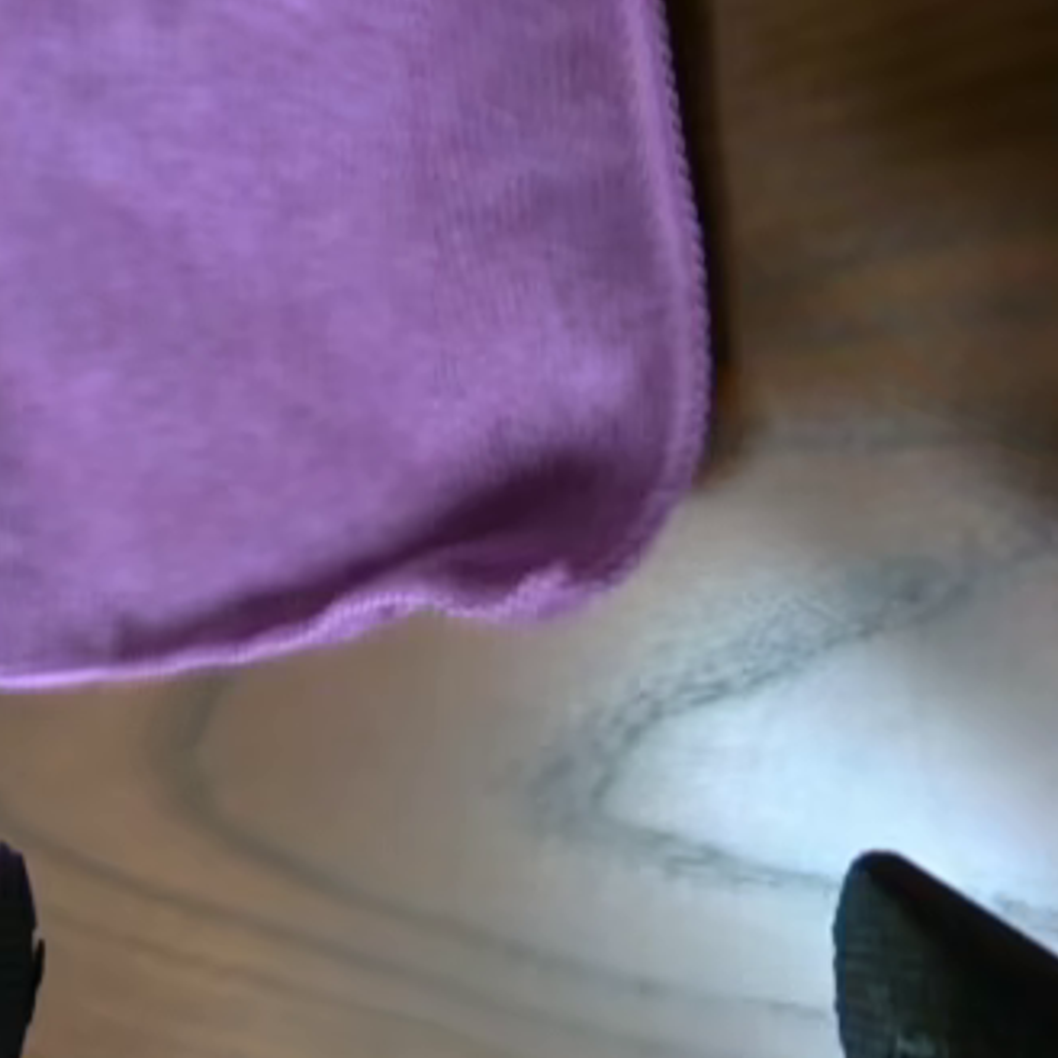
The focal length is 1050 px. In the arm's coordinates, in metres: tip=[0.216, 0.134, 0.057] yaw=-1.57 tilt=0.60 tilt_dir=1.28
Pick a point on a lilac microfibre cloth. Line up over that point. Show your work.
Lilac microfibre cloth: pixel (194, 278)
Going straight down, the gripper lands at: (690, 683)
Offset right in the picture: about -0.093 m
Offset up in the picture: about 0.057 m
Picture right, in the arm's axes = (cos(yaw), sin(yaw)) = (cos(-1.57), sin(-1.57)) = (0.001, -1.000)
Picture up, in the arm's axes = (-sin(yaw), cos(yaw)) = (1.000, 0.001)
Move = offset right * picture right + offset up * picture up = -0.093 * (0.001, -1.000) + 0.057 * (1.000, 0.001) = (0.057, 0.093) m
New position = tip + move = (0.216, 0.134) + (0.057, 0.093) = (0.273, 0.227) m
Length of the move = sqrt(0.057^2 + 0.093^2) = 0.109 m
Lined up to begin with (within 0.02 m)? 0.109 >= 0.02, so no
